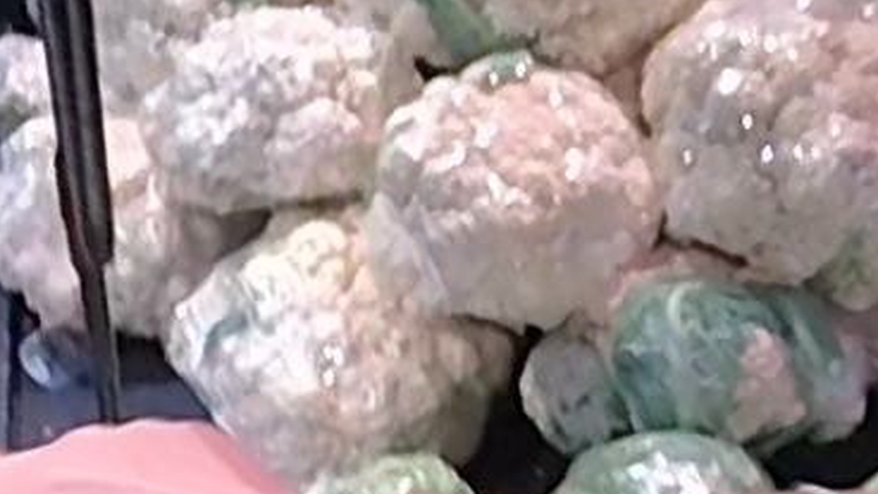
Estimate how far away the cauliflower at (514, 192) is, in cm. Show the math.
Endpoints: (370, 208), (662, 206)
Real span ≈ 17.7 cm
Span in pixels = √((662 − 370)² + (208 − 206)²) = 292 px
Focal length ≈ 1380 px
Depth = focal length × real span / span in pixels = 1380 × 17.7 / 292 = 83.7 cm
